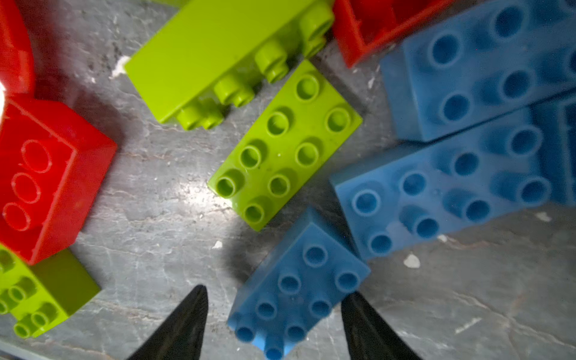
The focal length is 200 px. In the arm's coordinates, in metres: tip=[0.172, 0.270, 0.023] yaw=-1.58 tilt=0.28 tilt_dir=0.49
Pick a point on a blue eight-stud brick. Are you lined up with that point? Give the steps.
Blue eight-stud brick: pixel (299, 289)
Going straight down, the gripper lands at: (273, 295)
Error right in the picture ≈ 0.012 m
Error up in the picture ≈ 0.012 m
Picture right, in the arm's axes = (cos(yaw), sin(yaw)) = (cos(-1.58), sin(-1.58)) = (-0.009, -1.000)
Picture up, in the arm's axes = (-sin(yaw), cos(yaw)) = (1.000, -0.009)
Move = error right * picture right + error up * picture up = 0.012 * (-0.009, -1.000) + 0.012 * (1.000, -0.009) = (0.012, -0.012) m
Goal = tip + move = (0.172, 0.270) + (0.012, -0.012) = (0.184, 0.258) m
Length of the move = sqrt(0.012^2 + (-0.012)^2) = 0.017 m
Lined up (within 0.02 m)? 0.017 < 0.02, so yes
